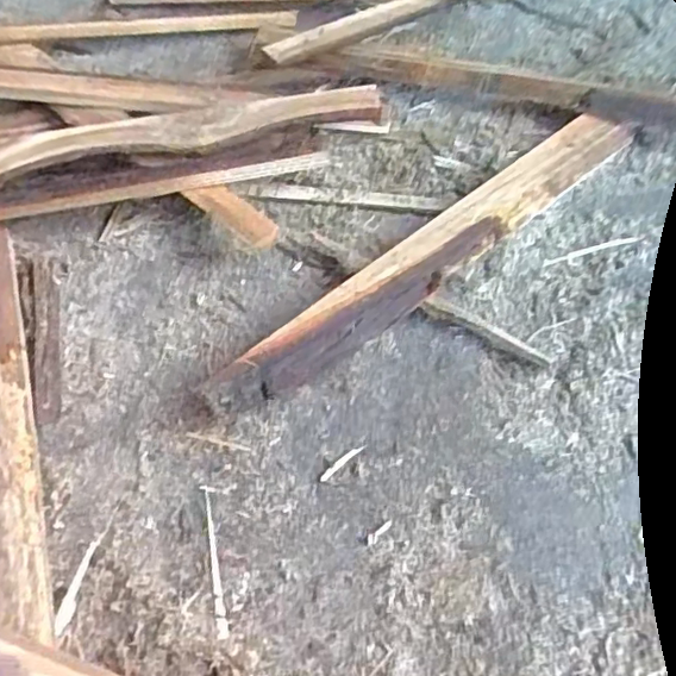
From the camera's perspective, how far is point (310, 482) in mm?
532

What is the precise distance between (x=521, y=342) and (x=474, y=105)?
0.28 meters

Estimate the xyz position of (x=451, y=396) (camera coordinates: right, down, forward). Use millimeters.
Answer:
(89, 46, 560)

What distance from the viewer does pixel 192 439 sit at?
0.56 m

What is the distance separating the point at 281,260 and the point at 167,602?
0.30m

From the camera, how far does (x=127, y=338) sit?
0.61 m

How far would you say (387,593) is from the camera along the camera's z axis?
1.585 ft

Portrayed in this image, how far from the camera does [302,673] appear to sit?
1.512 feet

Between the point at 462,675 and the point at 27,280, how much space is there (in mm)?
486

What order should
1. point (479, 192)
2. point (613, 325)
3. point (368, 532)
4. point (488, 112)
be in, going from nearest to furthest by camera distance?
point (368, 532) → point (613, 325) → point (479, 192) → point (488, 112)

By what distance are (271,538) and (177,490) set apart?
0.08 metres

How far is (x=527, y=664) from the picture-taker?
0.45 m

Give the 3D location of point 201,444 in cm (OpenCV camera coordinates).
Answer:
(-10.5, 8.2, 55.2)

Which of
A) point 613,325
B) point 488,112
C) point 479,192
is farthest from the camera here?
point 488,112

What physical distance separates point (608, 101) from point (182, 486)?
523 mm

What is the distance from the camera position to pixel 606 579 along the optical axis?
48.1cm

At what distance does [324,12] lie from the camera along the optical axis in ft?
2.63

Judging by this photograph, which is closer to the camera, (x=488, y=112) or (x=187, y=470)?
(x=187, y=470)

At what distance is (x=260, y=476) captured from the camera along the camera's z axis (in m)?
0.54

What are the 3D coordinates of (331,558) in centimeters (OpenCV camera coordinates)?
(-0.5, 15.5, 50.0)

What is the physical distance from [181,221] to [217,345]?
0.14 m

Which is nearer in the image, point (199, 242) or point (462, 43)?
point (199, 242)

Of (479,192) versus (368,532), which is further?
(479,192)
